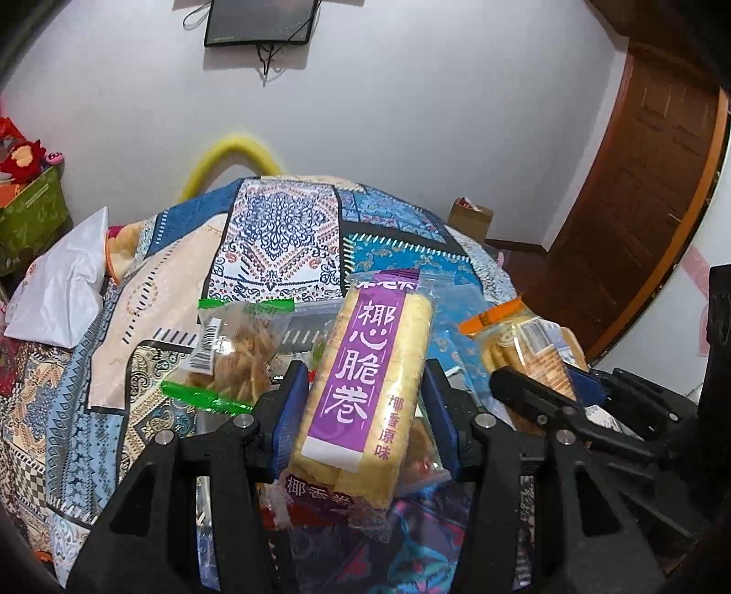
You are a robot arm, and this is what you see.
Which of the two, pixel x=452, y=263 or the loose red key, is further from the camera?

This image doesn't seem to have a loose red key in it.

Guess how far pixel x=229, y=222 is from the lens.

Somewhere near 356 mm.

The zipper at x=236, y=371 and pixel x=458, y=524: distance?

I don't see the zipper anywhere in the frame.

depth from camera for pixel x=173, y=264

The depth is 308 mm.

